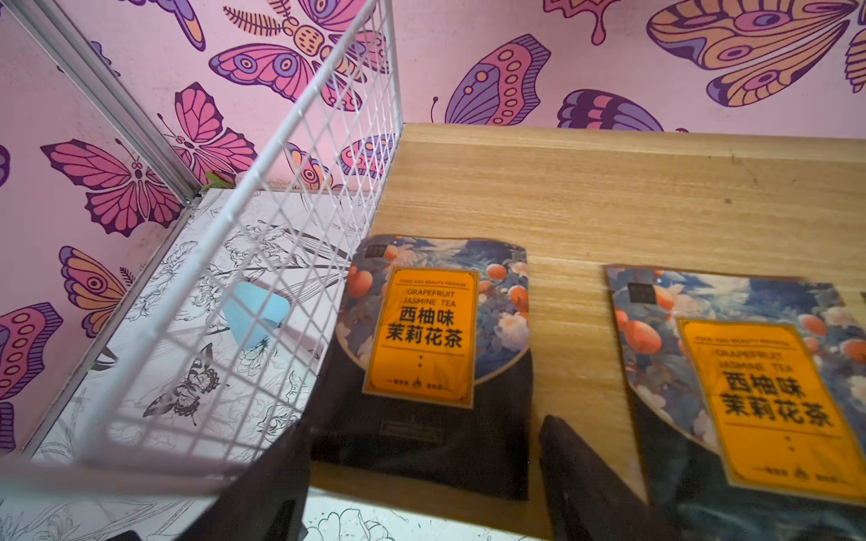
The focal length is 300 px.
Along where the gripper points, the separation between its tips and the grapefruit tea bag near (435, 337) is 30 mm.
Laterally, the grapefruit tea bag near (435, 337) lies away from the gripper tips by 3 mm to the right.
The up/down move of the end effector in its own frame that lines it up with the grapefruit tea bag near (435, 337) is 13 mm up.
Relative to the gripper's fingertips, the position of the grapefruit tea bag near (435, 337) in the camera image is higher.
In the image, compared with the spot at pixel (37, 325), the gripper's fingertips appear lower.
